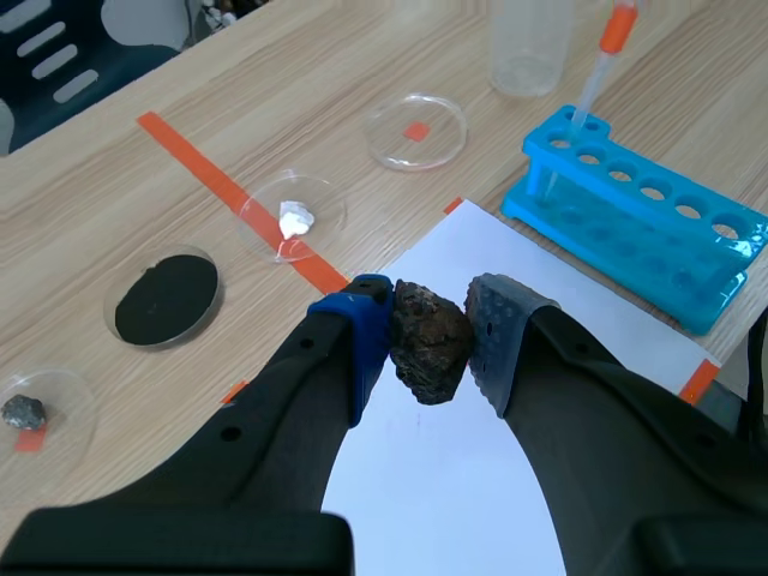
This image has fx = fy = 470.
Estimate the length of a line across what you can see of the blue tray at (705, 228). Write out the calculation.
Physical size ≈ 15.8 cm
Opposite edges: (529, 156), (743, 283)
Apparent size = sqrt((743 - 529)^2 + (283 - 156)^2) = 249 px
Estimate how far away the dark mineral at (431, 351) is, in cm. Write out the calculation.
Physical size ≈ 3.4 cm
Opposite edges: (427, 404), (436, 294)
Apparent size = sqrt((436 - 427)^2 + (404 - 294)^2) = 110 px
Depth = focal length * physical size / apparent size = 470 * 3.4 / 110 = 14.5 cm
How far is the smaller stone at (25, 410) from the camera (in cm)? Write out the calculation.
Physical size ≈ 2.0 cm
Opposite edges: (20, 429), (29, 398)
Apparent size = sqrt((29 - 20)^2 + (429 - 398)^2) = 32 px
Depth = focal length * physical size / apparent size = 470 * 2.0 / 32 = 29.4 cm
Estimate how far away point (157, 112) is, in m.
0.48
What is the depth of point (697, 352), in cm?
29.6
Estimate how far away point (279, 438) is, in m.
0.08
